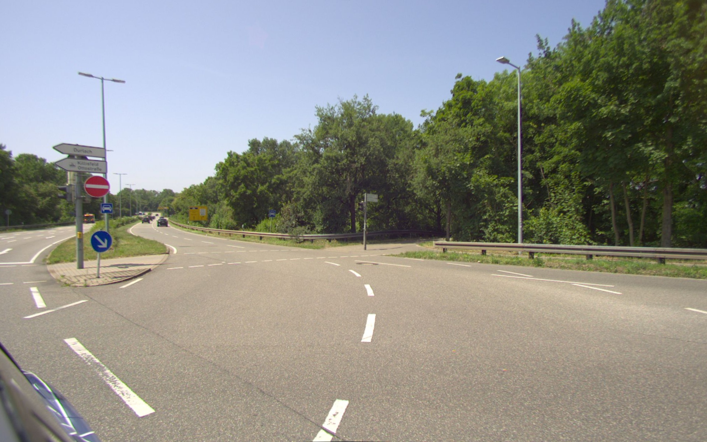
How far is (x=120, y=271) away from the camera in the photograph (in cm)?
1214

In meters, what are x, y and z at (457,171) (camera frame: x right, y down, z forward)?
(5.85, -2.48, 19.65)

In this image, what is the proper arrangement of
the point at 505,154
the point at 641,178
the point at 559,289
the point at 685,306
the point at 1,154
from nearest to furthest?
the point at 685,306 → the point at 559,289 → the point at 641,178 → the point at 505,154 → the point at 1,154

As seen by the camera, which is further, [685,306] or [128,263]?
[128,263]

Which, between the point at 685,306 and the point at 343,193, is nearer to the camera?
the point at 685,306

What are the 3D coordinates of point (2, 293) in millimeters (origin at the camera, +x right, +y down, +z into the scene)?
(-7930, 1645, 8421)

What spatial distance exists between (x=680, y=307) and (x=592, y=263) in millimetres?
6681

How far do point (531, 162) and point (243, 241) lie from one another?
24.4 metres

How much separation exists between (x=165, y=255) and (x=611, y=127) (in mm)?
19550

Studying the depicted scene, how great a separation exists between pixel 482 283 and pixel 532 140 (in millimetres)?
20457

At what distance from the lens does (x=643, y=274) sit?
1123 centimetres

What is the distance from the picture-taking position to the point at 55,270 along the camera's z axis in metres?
13.1

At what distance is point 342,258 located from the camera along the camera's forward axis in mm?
17595

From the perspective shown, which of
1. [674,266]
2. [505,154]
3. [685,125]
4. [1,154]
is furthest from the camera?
[1,154]

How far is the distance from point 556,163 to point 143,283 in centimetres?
2367

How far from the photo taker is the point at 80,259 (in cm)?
1533

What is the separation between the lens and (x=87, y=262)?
15.4 meters

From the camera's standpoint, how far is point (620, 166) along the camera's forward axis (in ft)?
45.1

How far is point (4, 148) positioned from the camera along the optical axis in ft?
212

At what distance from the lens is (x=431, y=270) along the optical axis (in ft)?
41.0

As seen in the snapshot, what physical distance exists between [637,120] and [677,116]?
1113 millimetres

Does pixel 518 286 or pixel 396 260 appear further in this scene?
pixel 396 260

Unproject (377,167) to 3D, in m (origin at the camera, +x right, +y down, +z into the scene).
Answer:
(2.37, -4.19, 29.94)
